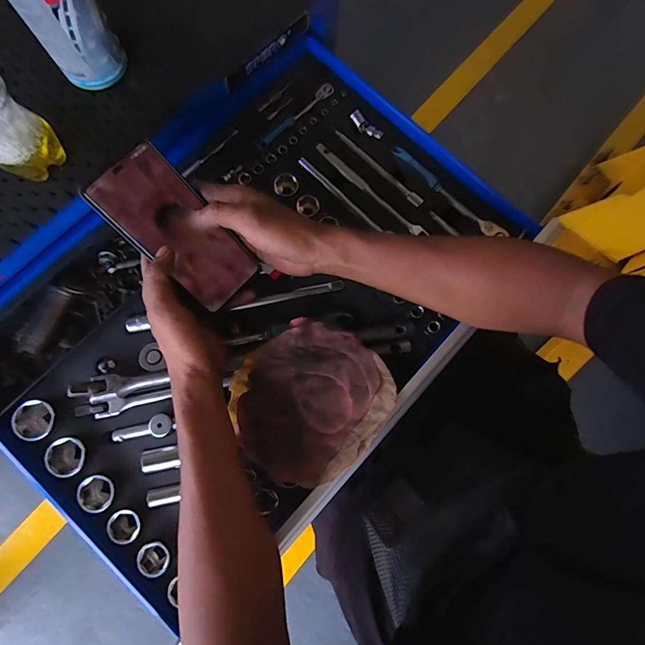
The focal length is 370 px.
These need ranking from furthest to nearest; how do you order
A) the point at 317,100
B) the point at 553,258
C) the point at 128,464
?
the point at 317,100, the point at 128,464, the point at 553,258

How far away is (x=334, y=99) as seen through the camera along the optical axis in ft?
1.61

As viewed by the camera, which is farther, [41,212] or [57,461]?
[57,461]

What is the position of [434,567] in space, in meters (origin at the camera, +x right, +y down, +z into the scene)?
(0.107, 0.235, 0.359)

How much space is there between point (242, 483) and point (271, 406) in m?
0.08

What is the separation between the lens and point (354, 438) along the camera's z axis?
0.38 metres

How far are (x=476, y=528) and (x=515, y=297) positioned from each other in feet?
0.73

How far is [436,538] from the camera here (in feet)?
1.22

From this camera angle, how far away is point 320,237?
1.183 ft

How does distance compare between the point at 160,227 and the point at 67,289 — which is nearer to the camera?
the point at 160,227

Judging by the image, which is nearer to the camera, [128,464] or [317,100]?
[128,464]

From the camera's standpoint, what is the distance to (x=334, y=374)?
0.41 meters

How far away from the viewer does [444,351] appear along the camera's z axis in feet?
1.33

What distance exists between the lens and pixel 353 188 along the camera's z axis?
18.82 inches

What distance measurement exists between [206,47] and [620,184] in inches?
69.02

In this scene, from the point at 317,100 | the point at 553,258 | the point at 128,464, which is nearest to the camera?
the point at 553,258

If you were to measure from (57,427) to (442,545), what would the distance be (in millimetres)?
417

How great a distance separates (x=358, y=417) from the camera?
391 millimetres

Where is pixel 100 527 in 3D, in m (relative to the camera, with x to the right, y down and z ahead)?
(-0.223, 0.206, 0.377)

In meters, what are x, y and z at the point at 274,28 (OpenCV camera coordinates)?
(-0.056, -0.342, 0.437)

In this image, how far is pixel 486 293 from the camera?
14.01 inches

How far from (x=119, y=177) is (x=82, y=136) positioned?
0.318 feet

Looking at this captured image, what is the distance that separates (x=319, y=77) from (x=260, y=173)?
152 millimetres
